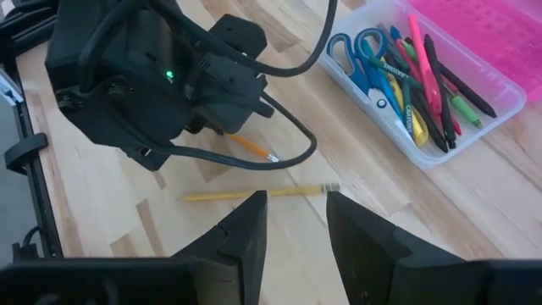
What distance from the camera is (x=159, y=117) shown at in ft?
0.552

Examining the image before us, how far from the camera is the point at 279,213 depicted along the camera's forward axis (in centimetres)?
30.6

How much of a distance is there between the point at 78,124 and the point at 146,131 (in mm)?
37

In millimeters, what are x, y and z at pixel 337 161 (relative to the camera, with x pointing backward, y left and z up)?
(-321, -78, -8)

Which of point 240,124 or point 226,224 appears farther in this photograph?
point 240,124

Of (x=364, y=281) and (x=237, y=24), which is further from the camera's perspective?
(x=237, y=24)

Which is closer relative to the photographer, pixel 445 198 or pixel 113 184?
pixel 445 198

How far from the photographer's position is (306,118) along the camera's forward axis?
1.148ft

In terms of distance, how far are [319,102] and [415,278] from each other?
0.319 meters

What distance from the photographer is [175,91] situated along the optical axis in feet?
0.537

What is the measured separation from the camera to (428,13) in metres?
0.383

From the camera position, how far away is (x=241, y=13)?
44.3 cm

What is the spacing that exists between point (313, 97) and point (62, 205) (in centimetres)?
35.5

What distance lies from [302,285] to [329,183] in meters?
0.111

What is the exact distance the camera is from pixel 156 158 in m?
0.257

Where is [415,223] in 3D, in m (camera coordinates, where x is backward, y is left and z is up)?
(-0.283, -0.150, -0.072)

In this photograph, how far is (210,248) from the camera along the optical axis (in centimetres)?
6.2
